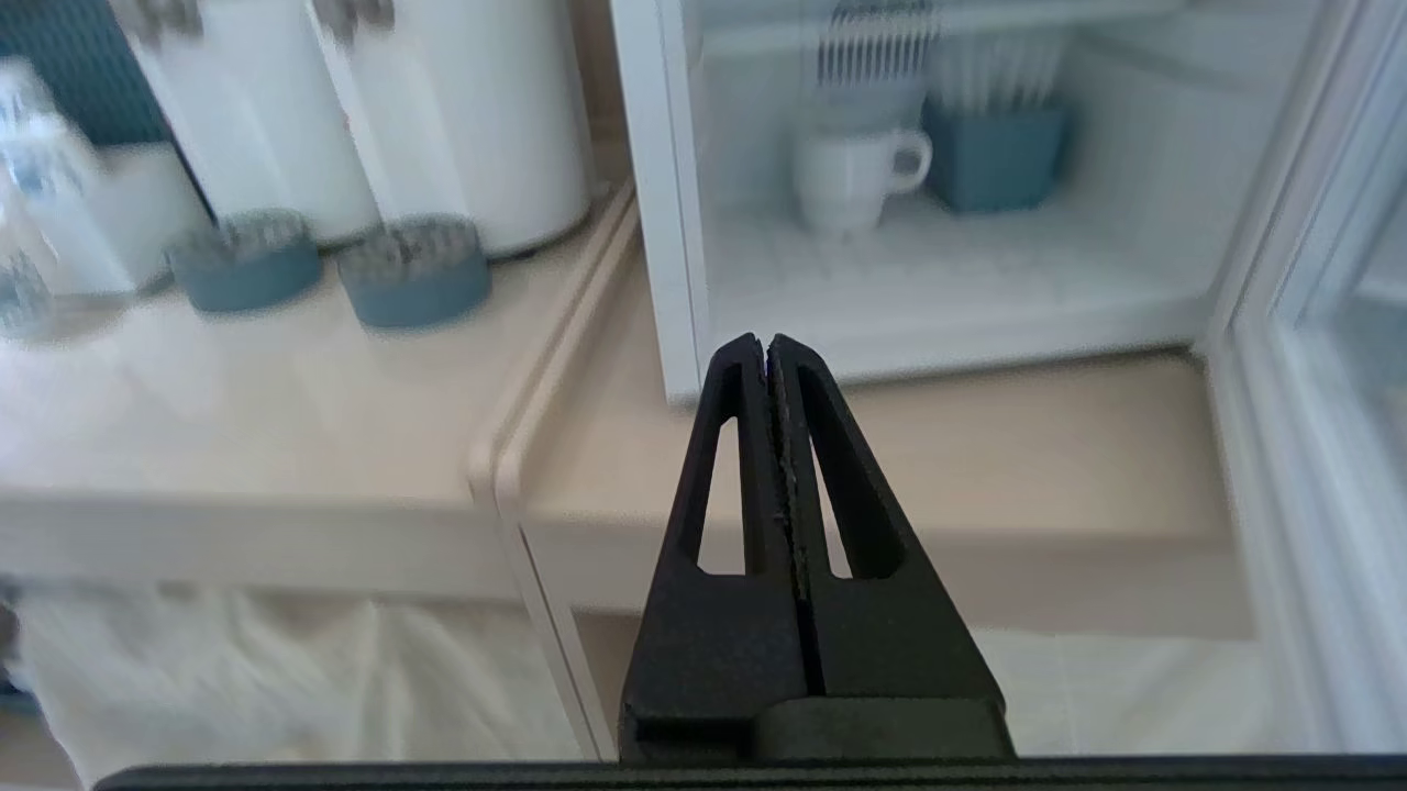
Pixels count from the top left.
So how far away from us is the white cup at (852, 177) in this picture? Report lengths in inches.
about 20.0 in
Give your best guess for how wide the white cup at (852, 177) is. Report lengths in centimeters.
about 9.1 cm
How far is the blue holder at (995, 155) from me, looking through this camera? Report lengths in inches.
about 20.5 in
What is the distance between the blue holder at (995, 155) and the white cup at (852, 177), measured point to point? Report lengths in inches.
about 4.3 in
